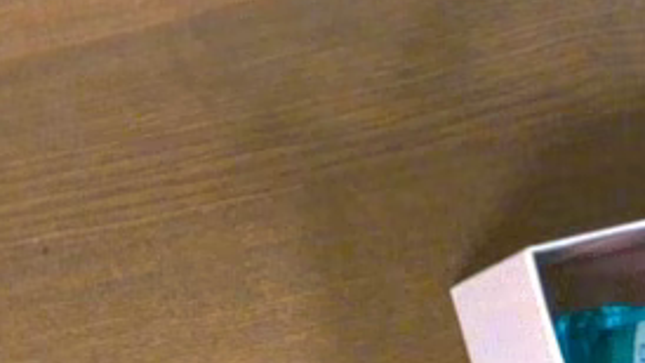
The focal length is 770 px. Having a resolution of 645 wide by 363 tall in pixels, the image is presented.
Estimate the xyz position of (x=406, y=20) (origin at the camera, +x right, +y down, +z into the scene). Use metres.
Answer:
(0.040, -0.081, 0.422)

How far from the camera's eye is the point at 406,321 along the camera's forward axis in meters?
0.38

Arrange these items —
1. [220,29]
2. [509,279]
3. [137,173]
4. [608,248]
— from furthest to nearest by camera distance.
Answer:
[220,29] > [137,173] > [608,248] > [509,279]

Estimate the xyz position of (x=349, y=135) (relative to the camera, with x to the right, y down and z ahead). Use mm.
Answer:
(12, -22, 400)

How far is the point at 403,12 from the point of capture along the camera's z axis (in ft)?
1.39

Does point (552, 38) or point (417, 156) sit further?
point (552, 38)

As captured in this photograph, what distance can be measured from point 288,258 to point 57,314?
0.12 metres

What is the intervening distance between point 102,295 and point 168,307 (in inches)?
1.31

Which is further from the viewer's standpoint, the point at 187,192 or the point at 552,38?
the point at 552,38

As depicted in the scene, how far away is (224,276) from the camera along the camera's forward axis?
37.1cm

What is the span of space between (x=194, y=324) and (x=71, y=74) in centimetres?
14.7

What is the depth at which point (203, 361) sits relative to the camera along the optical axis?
357mm

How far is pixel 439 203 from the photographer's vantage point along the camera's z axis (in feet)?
1.29

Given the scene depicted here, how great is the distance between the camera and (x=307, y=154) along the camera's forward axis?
395mm

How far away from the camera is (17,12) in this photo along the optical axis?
0.40 meters

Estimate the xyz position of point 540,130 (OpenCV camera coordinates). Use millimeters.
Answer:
(104, -23, 412)

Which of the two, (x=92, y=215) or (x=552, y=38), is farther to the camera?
(x=552, y=38)

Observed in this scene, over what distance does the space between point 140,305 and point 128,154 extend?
78mm

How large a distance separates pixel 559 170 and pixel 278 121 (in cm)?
13.8

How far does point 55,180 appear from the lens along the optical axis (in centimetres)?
37.5

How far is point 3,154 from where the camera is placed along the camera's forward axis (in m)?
0.38

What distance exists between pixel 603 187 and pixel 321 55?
0.498ft

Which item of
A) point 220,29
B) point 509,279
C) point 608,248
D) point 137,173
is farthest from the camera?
point 220,29
